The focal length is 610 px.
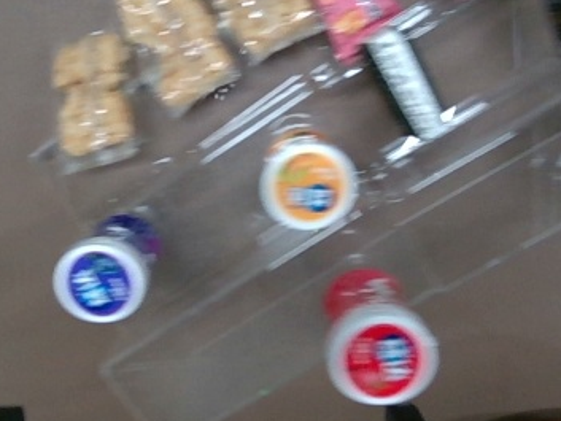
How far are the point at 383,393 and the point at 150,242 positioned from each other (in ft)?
0.658

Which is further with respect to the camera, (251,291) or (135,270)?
(251,291)

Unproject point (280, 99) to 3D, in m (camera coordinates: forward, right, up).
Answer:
(0.525, -0.001, 0.096)

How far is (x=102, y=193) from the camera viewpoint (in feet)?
1.798

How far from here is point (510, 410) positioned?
1.974 feet

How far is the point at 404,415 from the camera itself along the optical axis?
12.9 centimetres

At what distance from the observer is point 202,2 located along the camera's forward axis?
496mm

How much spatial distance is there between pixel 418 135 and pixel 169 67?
0.207 meters

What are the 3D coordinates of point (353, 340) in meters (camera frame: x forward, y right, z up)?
(0.336, 0.039, -0.071)

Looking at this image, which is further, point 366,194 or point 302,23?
point 366,194

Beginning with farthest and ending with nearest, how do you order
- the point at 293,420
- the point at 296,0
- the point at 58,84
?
the point at 293,420, the point at 58,84, the point at 296,0

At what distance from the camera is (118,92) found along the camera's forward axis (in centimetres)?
48.4

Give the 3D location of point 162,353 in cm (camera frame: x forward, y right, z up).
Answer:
(58.8, -11.4, -13.8)

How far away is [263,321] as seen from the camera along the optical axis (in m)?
0.579

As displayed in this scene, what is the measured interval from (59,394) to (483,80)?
495 millimetres

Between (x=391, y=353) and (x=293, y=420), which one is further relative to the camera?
(x=293, y=420)

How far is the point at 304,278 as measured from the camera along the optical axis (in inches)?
22.37

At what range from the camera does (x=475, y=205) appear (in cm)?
55.1

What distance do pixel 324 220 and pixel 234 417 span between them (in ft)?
1.009

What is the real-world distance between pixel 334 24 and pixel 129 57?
0.172m

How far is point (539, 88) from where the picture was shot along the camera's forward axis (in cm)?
52.2

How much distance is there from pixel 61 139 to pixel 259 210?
0.591ft

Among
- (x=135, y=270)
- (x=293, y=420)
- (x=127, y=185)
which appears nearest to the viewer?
(x=135, y=270)
